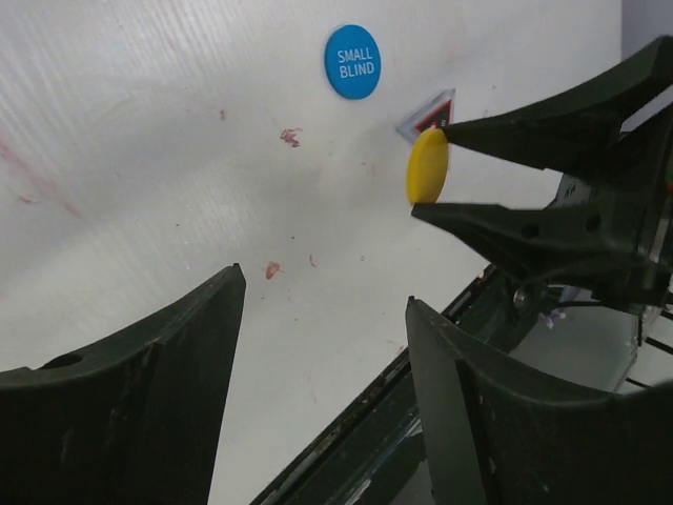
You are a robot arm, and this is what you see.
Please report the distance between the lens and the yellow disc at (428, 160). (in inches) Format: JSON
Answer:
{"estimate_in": 9.5}
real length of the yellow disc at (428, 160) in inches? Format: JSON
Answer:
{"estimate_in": 1.7}
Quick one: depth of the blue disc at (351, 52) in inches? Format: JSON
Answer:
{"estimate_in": 11.6}
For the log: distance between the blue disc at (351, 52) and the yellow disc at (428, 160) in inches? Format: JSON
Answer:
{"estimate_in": 4.4}
